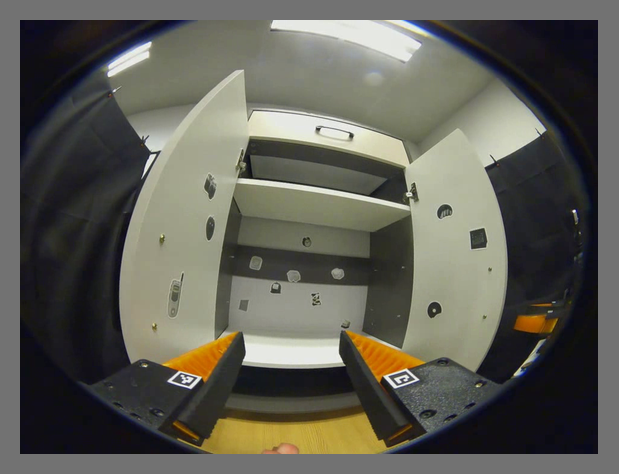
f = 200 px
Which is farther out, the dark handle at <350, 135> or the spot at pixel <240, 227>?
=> the spot at pixel <240, 227>
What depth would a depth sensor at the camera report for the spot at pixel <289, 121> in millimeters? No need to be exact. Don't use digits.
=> one hundred forty millimetres
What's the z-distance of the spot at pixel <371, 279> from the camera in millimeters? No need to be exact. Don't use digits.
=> two hundred one millimetres
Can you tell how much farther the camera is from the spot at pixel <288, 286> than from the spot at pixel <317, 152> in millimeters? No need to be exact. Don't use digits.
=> forty-five millimetres
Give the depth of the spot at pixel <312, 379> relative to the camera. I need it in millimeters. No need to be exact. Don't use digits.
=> one hundred forty-one millimetres
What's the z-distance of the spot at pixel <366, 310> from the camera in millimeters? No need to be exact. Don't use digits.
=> one hundred ninety-six millimetres
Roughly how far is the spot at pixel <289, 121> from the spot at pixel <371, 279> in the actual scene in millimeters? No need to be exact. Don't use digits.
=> one hundred ninety-seven millimetres
